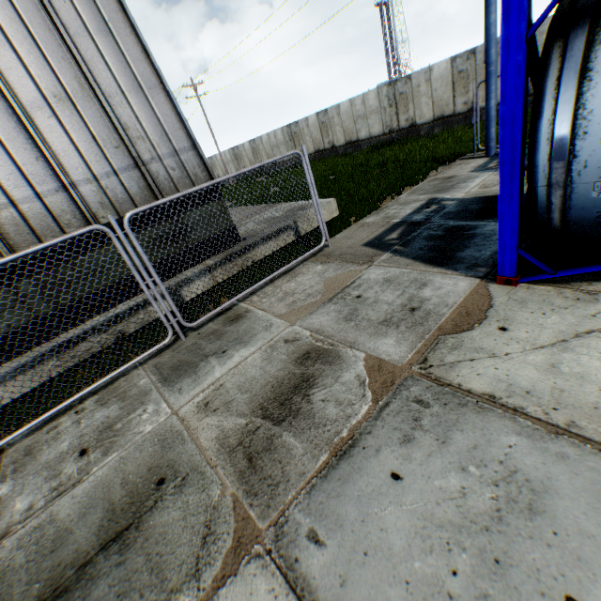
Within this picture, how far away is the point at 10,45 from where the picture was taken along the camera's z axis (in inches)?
215

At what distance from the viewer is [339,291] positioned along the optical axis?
504 cm

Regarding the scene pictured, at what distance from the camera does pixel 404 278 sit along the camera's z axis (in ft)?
15.7

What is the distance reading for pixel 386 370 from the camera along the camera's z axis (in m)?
3.22

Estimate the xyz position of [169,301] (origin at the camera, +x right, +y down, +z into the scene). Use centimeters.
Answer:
(-212, 2, 487)

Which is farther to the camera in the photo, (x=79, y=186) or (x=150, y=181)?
(x=150, y=181)

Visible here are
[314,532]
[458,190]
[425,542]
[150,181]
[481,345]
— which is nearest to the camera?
[425,542]

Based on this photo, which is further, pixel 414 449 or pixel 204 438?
pixel 204 438

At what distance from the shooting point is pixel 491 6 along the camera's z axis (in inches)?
315

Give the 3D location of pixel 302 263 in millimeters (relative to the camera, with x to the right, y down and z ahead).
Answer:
(52, -820, 6641)

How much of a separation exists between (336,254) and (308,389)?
3776 mm

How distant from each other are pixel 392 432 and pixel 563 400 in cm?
137

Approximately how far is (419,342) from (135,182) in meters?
6.58

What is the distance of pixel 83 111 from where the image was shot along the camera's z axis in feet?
19.8

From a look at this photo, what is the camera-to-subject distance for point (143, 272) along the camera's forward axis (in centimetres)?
455

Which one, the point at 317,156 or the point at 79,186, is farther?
the point at 317,156

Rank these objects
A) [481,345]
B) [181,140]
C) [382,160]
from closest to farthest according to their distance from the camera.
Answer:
1. [481,345]
2. [181,140]
3. [382,160]

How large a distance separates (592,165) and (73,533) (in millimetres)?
5744

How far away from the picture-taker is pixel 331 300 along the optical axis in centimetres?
484

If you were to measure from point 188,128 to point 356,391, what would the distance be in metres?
7.11

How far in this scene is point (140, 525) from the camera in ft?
8.36

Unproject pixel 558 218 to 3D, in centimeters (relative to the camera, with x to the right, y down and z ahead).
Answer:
(277, -88, 323)

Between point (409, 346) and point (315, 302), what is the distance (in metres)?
1.88
